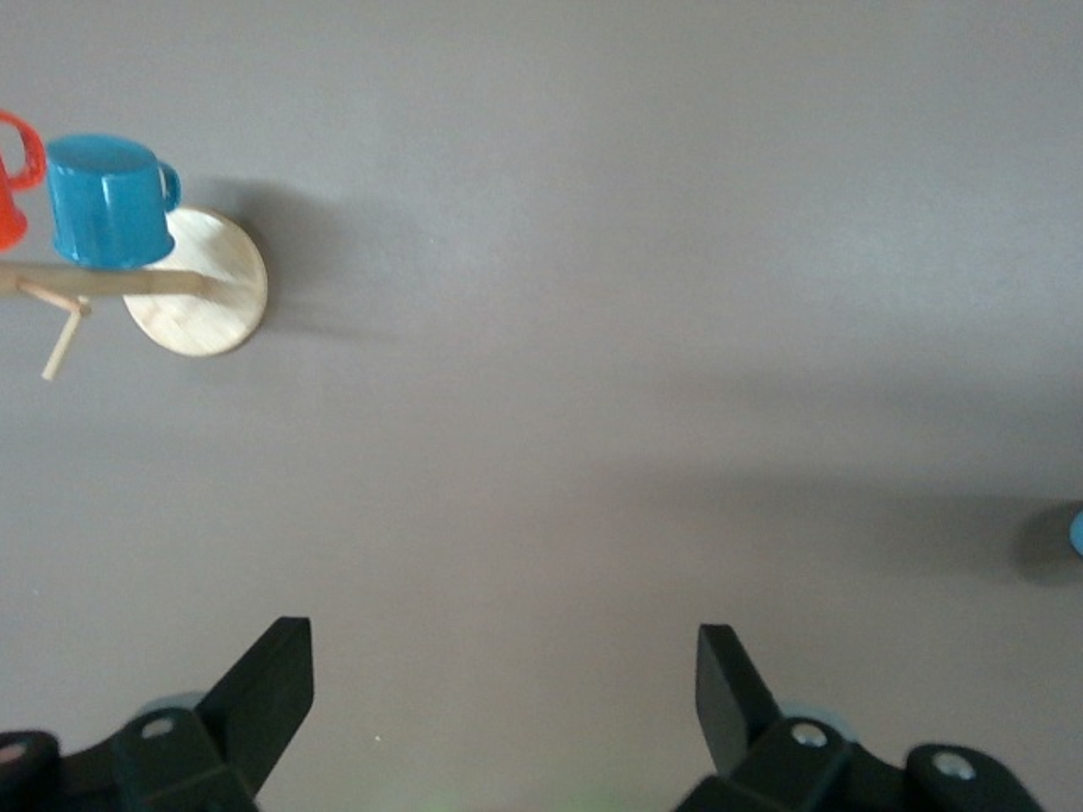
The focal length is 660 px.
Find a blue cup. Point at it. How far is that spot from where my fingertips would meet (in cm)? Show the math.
Where the fingertips would meet: pixel (505, 661), depth ~ 16.4 cm
Blue cup: pixel (114, 193), depth ~ 42.7 cm
Forward = object depth - fingertip depth = 42.7 - 16.4 = 26.3 cm
Right of the fingertips ~ -27.4 cm
Down from the fingertips ~ -20.7 cm
Straight-line distance = sqrt(forward**2 + right**2 + down**2) = sqrt(26.3**2 + (-27.4)**2 + (-20.7)**2) = 43.3 cm
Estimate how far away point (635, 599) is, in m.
0.64
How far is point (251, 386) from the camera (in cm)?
61.0
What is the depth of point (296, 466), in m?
0.62
